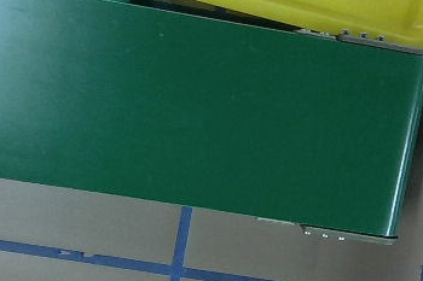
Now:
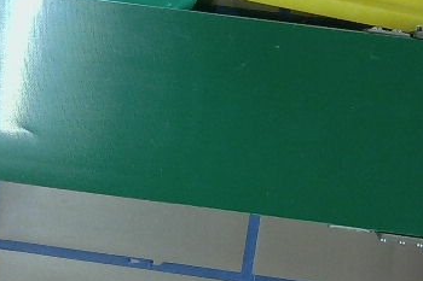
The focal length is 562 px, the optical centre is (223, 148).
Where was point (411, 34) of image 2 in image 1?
[337, 37]
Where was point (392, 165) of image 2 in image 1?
[316, 161]
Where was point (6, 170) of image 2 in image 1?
out of view
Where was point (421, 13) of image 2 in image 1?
[348, 19]
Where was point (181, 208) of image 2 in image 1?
[114, 200]
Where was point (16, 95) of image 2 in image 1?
out of view
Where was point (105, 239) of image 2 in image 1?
[35, 230]
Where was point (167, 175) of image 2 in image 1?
[98, 165]
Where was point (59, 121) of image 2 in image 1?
out of view
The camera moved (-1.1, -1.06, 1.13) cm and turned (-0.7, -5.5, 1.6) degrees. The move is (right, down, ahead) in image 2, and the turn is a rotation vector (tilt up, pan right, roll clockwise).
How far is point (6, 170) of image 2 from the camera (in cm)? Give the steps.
In image 1: out of view, so can't triangulate
Depth by eye ≈ 44.4 cm
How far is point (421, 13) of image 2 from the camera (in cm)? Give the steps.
In image 1: (348, 19)
Lens distortion: small
Without the rotation = (348, 19) rotated by (0.7, 5.5, -1.6) degrees = (403, 4)
Shift in x = 403 − 421 = -18 px
Pixels from centre = 403 − 223 = 180 px
Depth = (focal length × move right − pixels from centre × move ahead) / shift = (562 × (-1.1) − 180 × 1.13) / (-18) = (-618.2 − 203.4) / (-18) = -821.6 / (-18) = 45.6 cm
